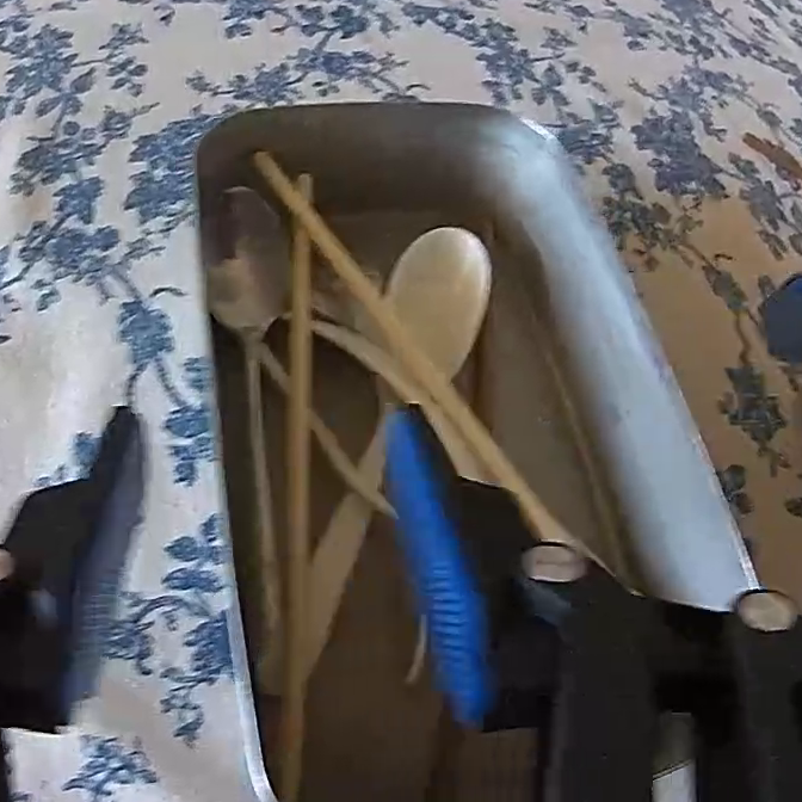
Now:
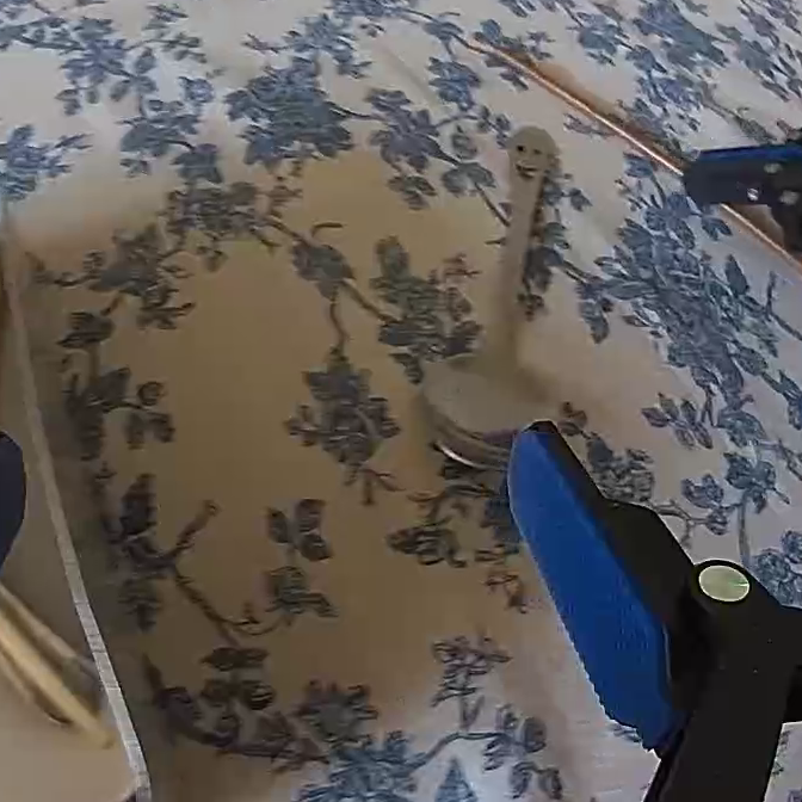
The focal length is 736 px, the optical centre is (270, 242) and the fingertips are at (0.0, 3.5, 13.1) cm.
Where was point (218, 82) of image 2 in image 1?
[621, 113]
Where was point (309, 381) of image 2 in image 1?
[728, 374]
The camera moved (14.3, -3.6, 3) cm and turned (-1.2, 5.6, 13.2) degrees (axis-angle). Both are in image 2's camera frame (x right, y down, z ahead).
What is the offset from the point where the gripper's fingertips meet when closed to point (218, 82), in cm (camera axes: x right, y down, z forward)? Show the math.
In image 1: (621, 113)
Lens distortion: too large to triangulate
Depth by eye ~ 31.2 cm
Right of the camera = (x - centre x) * depth / focal length = (218 - 270) * 31.2 / 736 = -2.2 cm
Down from the camera = (y - centre y) * depth / focal length = (82 - 242) * 31.2 / 736 = -6.8 cm
Offset = (right, down, depth) - fingertips = (-2.2, -6.8, 31.2) - (0.0, 3.5, 13.1) = (-2.2, -10.3, 18.1) cm
Between the fingers? no
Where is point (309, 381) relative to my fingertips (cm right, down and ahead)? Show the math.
In image 1: (728, 374)
Lens distortion: too large to triangulate
Depth by eye ~ 22.1 cm
Right of the camera = (x - centre x) * depth / focal length = (309 - 270) * 22.1 / 736 = 1.2 cm
Down from the camera = (y - centre y) * depth / focal length = (381 - 242) * 22.1 / 736 = 4.2 cm
Offset = (right, down, depth) - fingertips = (1.2, 4.2, 22.1) - (0.0, 3.5, 13.1) = (1.2, 0.7, 9.0) cm
Between the fingers? no
